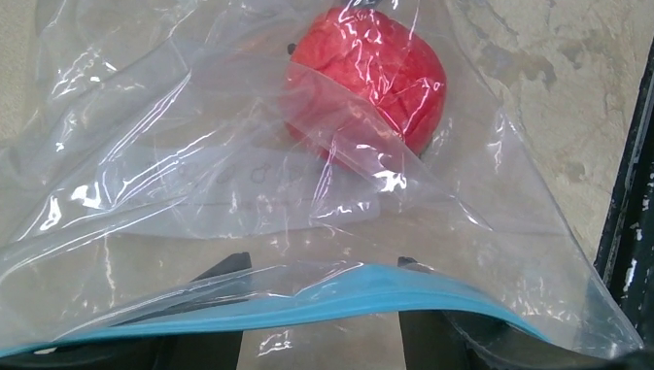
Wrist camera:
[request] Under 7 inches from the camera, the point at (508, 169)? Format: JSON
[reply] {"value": false}
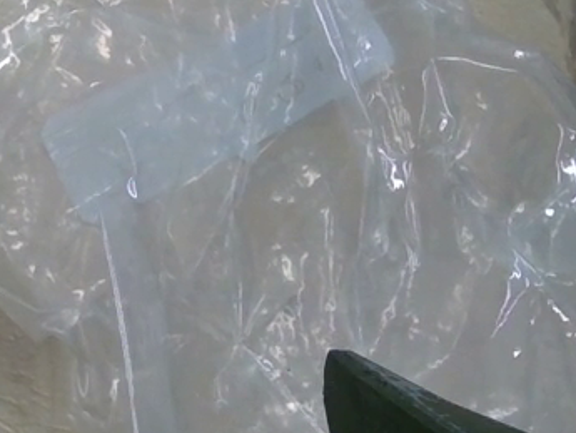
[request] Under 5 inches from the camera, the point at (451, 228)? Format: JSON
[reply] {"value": false}
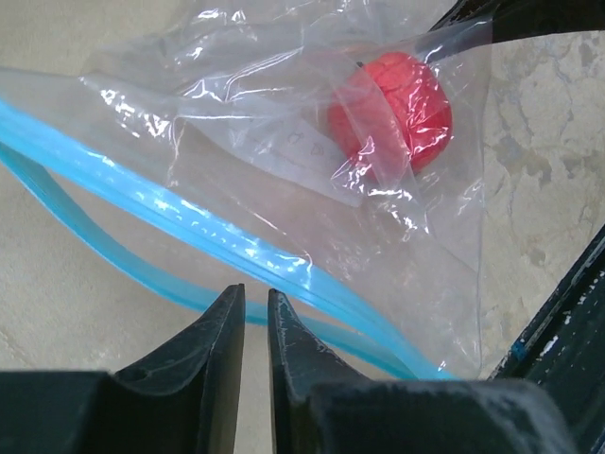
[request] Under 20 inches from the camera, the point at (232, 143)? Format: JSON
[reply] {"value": true}
